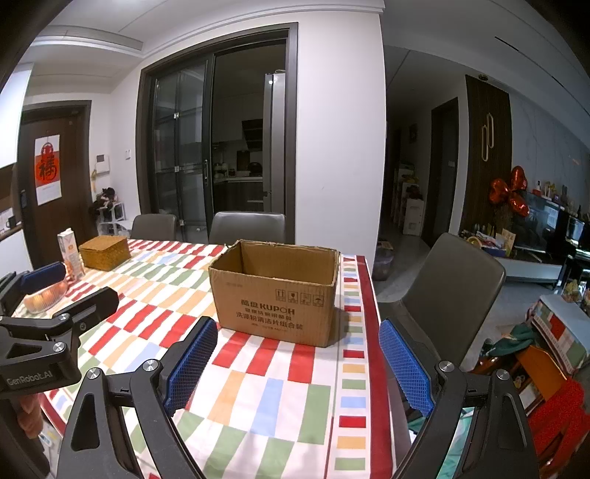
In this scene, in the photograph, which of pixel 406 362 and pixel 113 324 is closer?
pixel 406 362

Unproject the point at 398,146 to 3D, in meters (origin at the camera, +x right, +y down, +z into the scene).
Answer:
(1.995, -2.153, 3.877)

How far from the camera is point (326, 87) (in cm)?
120.2

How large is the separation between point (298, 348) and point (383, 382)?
17.5 cm

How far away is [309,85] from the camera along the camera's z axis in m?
1.215

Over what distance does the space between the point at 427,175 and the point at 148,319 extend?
3765 millimetres

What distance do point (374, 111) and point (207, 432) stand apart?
1666mm

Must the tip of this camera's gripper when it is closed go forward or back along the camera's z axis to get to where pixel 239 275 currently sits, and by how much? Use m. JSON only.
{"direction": "forward", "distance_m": 0.253}

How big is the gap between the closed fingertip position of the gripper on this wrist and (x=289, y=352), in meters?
0.316

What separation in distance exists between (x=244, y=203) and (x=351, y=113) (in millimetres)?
2726

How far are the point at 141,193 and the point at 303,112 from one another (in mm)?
1674

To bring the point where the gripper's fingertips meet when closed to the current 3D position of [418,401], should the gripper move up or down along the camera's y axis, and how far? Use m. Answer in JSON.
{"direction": "down", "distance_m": 0.025}

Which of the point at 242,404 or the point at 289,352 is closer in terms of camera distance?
the point at 242,404

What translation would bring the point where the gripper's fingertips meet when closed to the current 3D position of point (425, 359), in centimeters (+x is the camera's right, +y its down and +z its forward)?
(5.4, 0.9, -4.9)

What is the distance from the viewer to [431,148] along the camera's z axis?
2.720 metres

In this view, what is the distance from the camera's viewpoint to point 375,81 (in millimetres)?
1123

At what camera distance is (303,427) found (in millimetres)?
260

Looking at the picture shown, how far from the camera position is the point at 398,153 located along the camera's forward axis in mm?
3869

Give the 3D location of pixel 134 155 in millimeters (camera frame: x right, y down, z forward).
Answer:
(-1573, -947, 1618)

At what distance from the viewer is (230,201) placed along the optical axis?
369.4 cm

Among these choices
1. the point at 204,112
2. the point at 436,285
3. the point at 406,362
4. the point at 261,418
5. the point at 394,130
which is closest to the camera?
the point at 406,362

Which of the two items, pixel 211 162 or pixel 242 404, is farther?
pixel 211 162

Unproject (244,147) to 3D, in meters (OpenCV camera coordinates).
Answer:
(-0.966, -1.911, 3.675)

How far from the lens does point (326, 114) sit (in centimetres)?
128.3

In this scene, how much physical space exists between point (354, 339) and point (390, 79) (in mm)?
3517

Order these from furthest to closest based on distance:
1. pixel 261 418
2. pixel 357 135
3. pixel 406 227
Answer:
pixel 406 227 > pixel 357 135 > pixel 261 418

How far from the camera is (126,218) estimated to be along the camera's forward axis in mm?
1907
